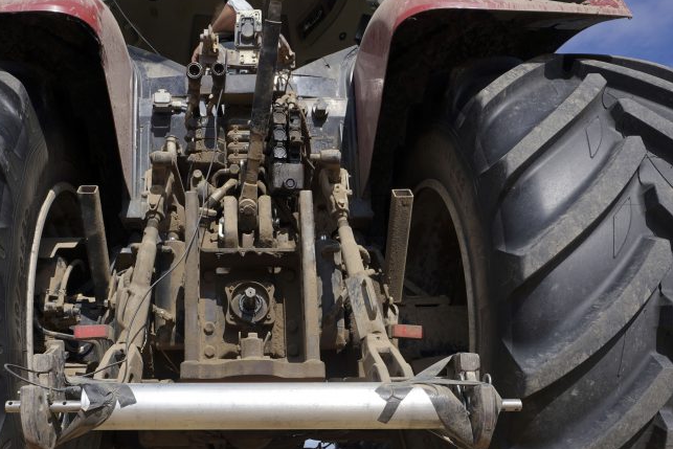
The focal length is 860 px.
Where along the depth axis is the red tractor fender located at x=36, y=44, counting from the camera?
I'd say 250.6 cm.
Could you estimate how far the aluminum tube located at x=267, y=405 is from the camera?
Close to 185.8 cm.
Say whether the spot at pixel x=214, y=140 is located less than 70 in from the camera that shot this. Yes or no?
no
